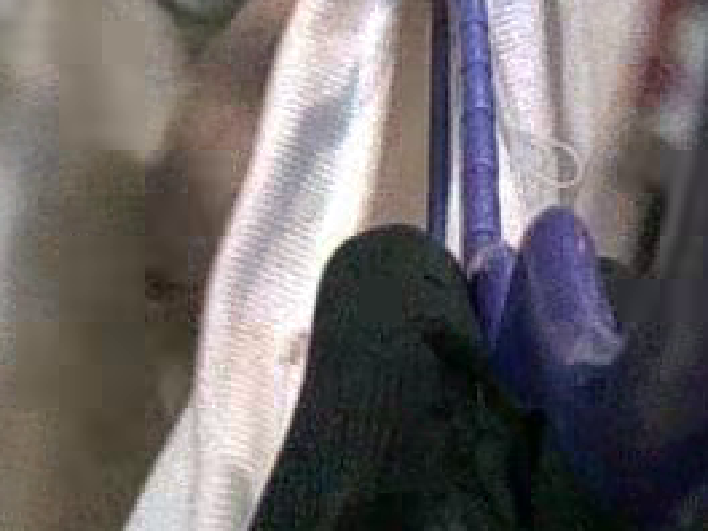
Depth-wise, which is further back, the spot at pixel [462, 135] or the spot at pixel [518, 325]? The farther one is the spot at pixel [462, 135].
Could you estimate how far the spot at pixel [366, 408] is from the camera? About 6.7 centimetres.
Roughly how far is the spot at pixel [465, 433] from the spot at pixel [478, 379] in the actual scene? I'd say 0.5 centimetres.
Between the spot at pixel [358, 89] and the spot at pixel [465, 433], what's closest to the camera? The spot at pixel [465, 433], it seems.
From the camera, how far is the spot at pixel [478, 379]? 7.1 centimetres from the camera.
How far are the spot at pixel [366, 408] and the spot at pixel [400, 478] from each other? approx 0.6 centimetres
